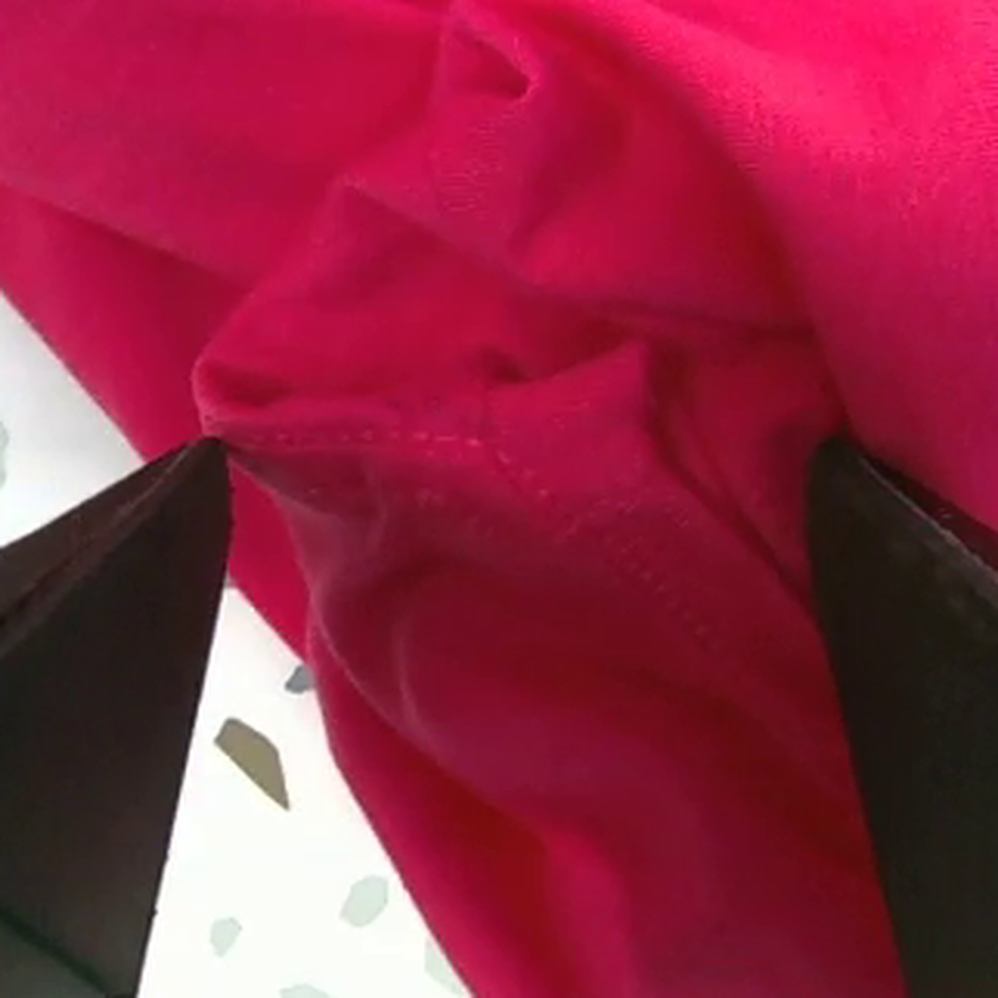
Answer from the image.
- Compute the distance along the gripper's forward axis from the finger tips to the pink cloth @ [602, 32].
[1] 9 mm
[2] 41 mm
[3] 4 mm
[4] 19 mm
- [4] 19 mm
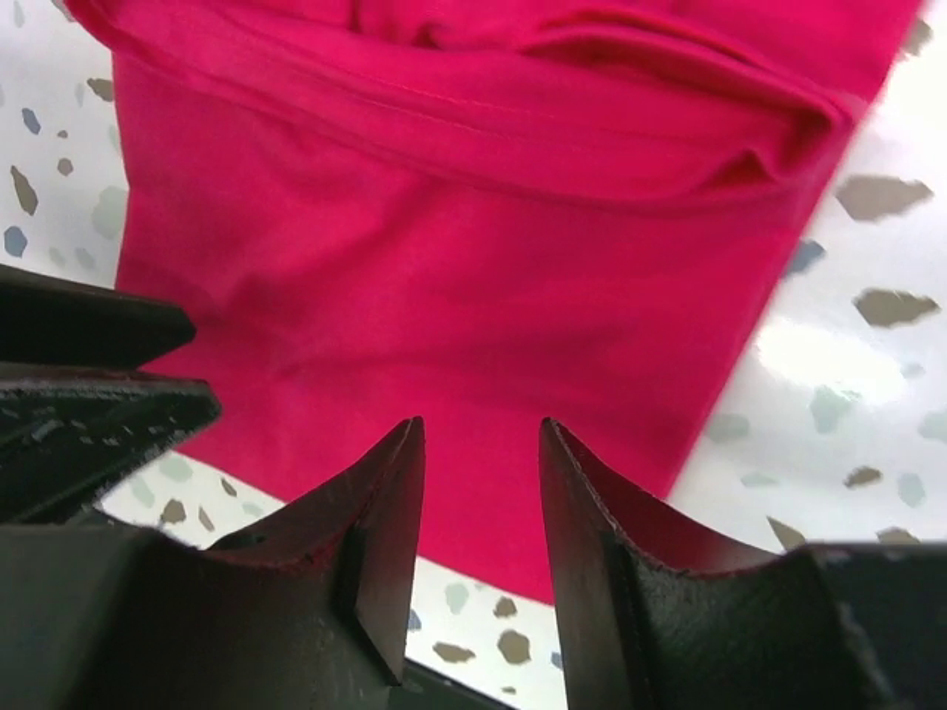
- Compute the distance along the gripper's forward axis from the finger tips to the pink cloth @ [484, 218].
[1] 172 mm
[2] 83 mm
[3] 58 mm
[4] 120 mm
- [3] 58 mm
